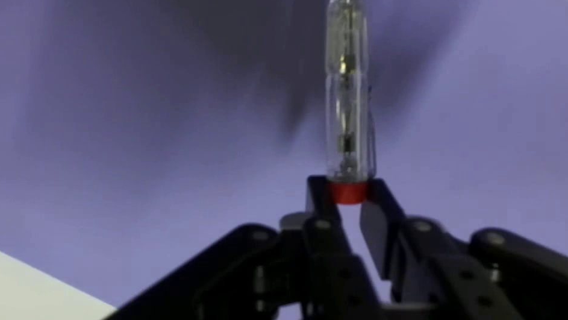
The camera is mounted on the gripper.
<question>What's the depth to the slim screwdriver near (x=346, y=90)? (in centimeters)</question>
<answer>16.1cm</answer>
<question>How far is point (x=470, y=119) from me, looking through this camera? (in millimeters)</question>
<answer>221mm</answer>
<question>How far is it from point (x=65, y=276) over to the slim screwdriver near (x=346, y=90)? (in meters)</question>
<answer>0.193m</answer>
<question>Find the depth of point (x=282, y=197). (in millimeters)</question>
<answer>233mm</answer>
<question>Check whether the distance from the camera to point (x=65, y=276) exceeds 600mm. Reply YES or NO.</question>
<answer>NO</answer>
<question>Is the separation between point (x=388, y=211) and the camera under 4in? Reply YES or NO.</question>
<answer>NO</answer>
